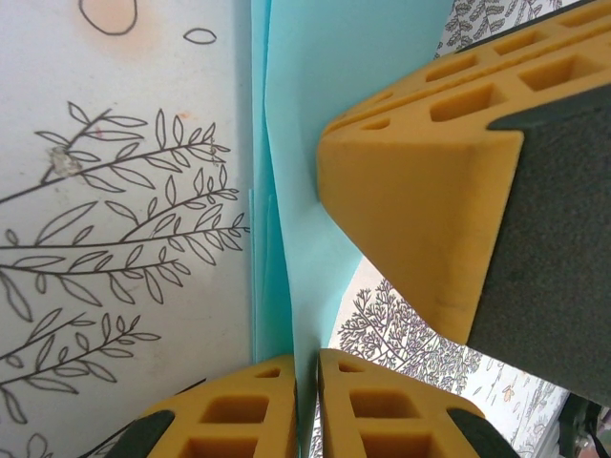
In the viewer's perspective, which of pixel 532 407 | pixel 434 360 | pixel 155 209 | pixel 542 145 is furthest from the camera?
pixel 532 407

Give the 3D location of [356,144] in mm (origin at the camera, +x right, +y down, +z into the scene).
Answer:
(9, -14, 63)

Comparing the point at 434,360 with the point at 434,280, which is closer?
the point at 434,280

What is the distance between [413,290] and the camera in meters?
0.062

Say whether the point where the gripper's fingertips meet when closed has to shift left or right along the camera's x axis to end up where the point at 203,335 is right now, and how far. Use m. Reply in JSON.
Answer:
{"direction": "left", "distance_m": 0.022}

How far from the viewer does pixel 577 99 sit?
4.1 cm

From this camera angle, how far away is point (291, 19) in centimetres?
7.5

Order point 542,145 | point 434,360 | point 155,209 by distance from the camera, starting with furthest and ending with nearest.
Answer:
point 434,360 > point 155,209 > point 542,145

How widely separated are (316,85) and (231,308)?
51 millimetres

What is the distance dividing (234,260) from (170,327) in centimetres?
1.8

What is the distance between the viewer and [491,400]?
193 millimetres

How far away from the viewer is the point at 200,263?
0.073 meters

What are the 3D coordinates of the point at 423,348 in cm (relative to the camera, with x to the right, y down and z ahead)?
(4.4, 4.4, 13.6)

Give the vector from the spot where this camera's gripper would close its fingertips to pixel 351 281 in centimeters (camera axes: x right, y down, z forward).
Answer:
(1.2, -2.1, 1.0)

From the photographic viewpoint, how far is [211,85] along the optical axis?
69 millimetres

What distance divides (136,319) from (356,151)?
0.160 ft

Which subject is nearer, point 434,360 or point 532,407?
point 434,360

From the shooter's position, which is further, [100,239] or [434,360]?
[434,360]

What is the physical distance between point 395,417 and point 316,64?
0.073 meters

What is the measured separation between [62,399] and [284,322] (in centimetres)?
4.5

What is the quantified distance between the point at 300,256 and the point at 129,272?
3.5 centimetres

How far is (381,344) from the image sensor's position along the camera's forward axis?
0.118 meters

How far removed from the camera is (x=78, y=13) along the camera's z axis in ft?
0.178

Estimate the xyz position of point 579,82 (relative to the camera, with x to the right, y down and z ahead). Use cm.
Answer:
(3.3, -1.7, 4.4)

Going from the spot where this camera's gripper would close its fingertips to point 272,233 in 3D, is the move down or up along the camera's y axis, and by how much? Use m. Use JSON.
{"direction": "up", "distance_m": 0.034}

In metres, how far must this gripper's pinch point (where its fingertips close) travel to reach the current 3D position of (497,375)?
0.147

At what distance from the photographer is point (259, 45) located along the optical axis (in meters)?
0.073
